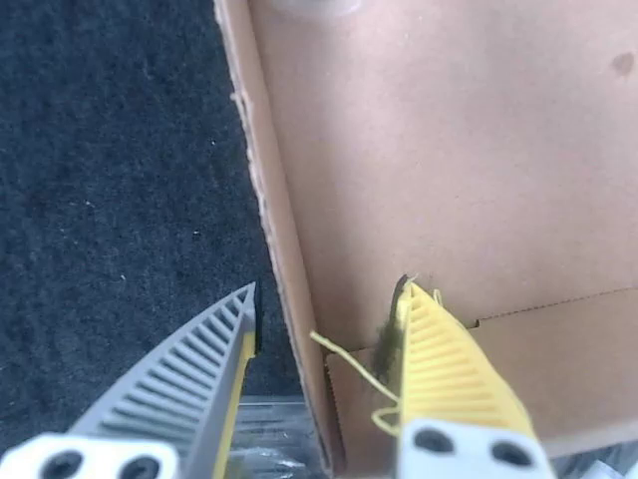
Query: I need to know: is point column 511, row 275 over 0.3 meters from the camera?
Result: no
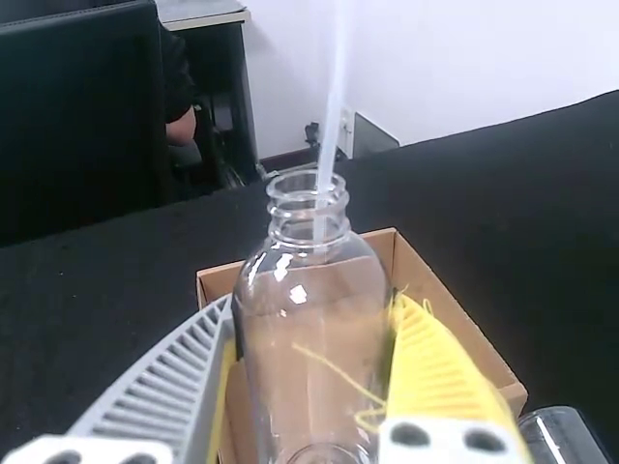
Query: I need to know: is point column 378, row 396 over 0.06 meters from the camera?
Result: yes
